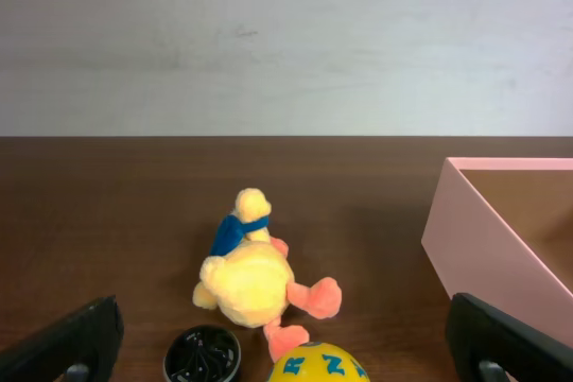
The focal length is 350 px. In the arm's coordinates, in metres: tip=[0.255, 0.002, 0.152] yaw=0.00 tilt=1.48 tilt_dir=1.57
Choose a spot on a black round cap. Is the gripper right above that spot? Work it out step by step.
Black round cap: at (202, 356)
Where the gripper would land: below the picture
Offset right in the picture ≈ -0.055 m
Offset up in the picture ≈ 0.076 m
Picture right, in the arm's axes = (cos(yaw), sin(yaw)) = (cos(0.00), sin(0.00)) = (1.000, 0.000)
Picture up, in the arm's axes = (-sin(yaw), cos(yaw)) = (0.000, 1.000)
Move = offset right × picture right + offset up × picture up = -0.055 × (1.000, 0.000) + 0.076 × (0.000, 1.000) = (-0.055, 0.076) m
Goal = tip + move = (0.255, 0.002) + (-0.055, 0.076) = (0.200, 0.078) m
Length of the move = √((-0.055)² + 0.076²) = 0.094 m
Lined up (within 0.02 m)? 0.094 ≥ 0.02, so no
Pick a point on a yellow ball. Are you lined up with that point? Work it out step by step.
Yellow ball: at (317, 364)
Where the gripper would land: below the picture
Offset right in the picture ≈ 0.019 m
Offset up in the picture ≈ 0.047 m
Picture right, in the arm's axes = (cos(yaw), sin(yaw)) = (cos(0.00), sin(0.00)) = (1.000, 0.000)
Picture up, in the arm's axes = (-sin(yaw), cos(yaw)) = (0.000, 1.000)
Move = offset right × picture right + offset up × picture up = 0.019 × (1.000, 0.000) + 0.047 × (0.000, 1.000) = (0.019, 0.047) m
Goal = tip + move = (0.255, 0.002) + (0.019, 0.047) = (0.274, 0.049) m
Length of the move = √(0.019² + 0.047²) = 0.051 m
Lined up (within 0.02 m)? 0.051 ≥ 0.02, so no
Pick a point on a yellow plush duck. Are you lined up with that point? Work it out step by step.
Yellow plush duck: at (248, 278)
Where the gripper would land: below the picture
Offset right in the picture ≈ -0.027 m
Offset up in the picture ≈ 0.122 m
Picture right, in the arm's axes = (cos(yaw), sin(yaw)) = (cos(0.00), sin(0.00)) = (1.000, 0.000)
Picture up, in the arm's axes = (-sin(yaw), cos(yaw)) = (0.000, 1.000)
Move = offset right × picture right + offset up × picture up = -0.027 × (1.000, 0.000) + 0.122 × (0.000, 1.000) = (-0.027, 0.122) m
Goal = tip + move = (0.255, 0.002) + (-0.027, 0.122) = (0.228, 0.124) m
Length of the move = √((-0.027)² + 0.122²) = 0.125 m
Lined up (within 0.02 m)? 0.125 ≥ 0.02, so no
